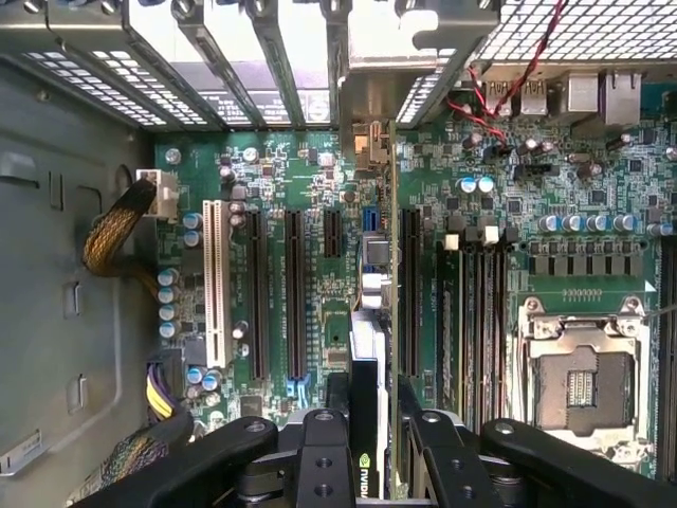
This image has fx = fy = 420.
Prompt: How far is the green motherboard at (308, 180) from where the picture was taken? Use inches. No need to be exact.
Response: It's roughly 9 inches from the lens.

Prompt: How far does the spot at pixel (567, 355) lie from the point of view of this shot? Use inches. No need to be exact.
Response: Roughly 9 inches from the viewpoint.

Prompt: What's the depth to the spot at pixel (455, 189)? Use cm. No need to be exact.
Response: Roughly 22 centimetres from the viewpoint.

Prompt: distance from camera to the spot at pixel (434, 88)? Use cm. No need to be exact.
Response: Estimated at 16 centimetres.

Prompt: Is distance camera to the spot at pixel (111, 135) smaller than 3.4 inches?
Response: Nope

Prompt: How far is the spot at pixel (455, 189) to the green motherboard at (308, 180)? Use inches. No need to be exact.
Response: It comes to 3 inches.

